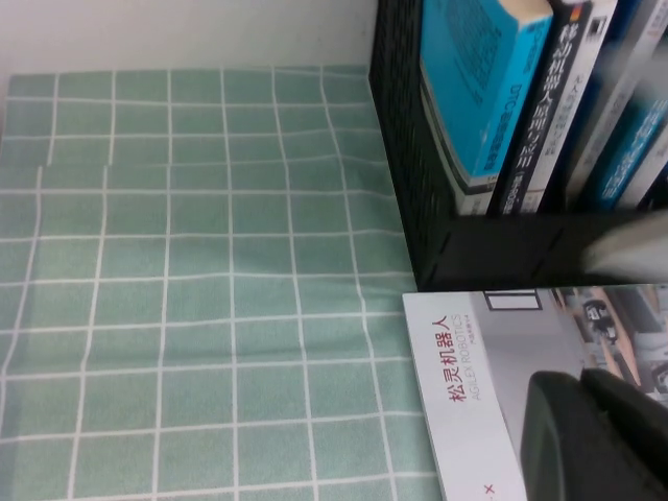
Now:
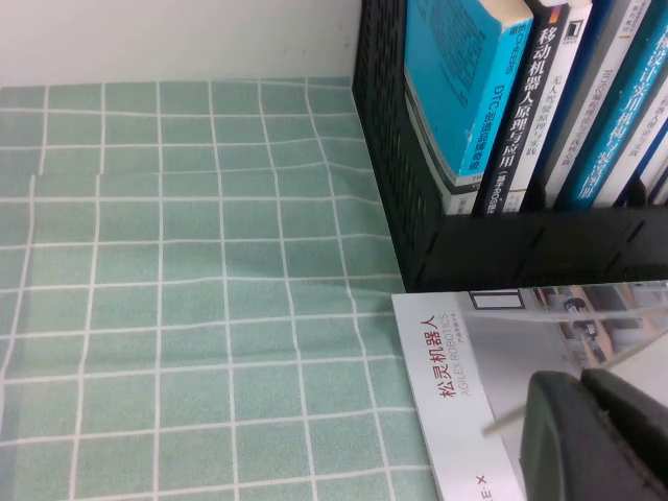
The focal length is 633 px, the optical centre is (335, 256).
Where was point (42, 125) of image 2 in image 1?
[51, 114]
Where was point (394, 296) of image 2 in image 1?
[404, 296]
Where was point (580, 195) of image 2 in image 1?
[603, 196]
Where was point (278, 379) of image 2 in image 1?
[282, 380]
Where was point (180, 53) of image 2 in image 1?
[192, 40]
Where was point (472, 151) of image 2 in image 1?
[487, 152]
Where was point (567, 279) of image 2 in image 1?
[587, 279]
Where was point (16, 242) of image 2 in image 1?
[22, 234]
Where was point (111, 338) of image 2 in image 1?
[115, 335]
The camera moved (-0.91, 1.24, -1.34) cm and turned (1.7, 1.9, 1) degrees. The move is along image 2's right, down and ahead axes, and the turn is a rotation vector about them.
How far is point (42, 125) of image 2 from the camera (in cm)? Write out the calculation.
Match in image 1: (51, 114)
Lens distortion: small
Corrected for the turn = (51, 114) rotated by (-1.7, -1.9, -1) degrees = (25, 137)
Shift in x = 25 - 42 = -17 px
Pixels from centre = 25 - 335 = -310 px
Depth = (focal length · move right - pixels from centre · move ahead) / shift = (633 · (-0.91) - (-310) · (-1.34)) / (-17) = (-576.03 - 415.4) / (-17) = -991.43 / (-17) = 58.3 cm
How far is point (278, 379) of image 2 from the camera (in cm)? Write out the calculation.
Match in image 1: (282, 380)
Lens distortion: small
Corrected for the turn = (282, 380) rotated by (-1.7, -1.9, -1) degrees = (263, 401)
Shift in y = 401 - 379 = 22 px
Pixels from centre = 401 - 256 = 145 px
Depth = (focal length · move down - pixels from centre · move ahead) / shift = (633 · 1.24 - 145 · (-1.34)) / 22 = (784.92 - (-194.3)) / 22 = 979.22 / 22 = 44.5 cm
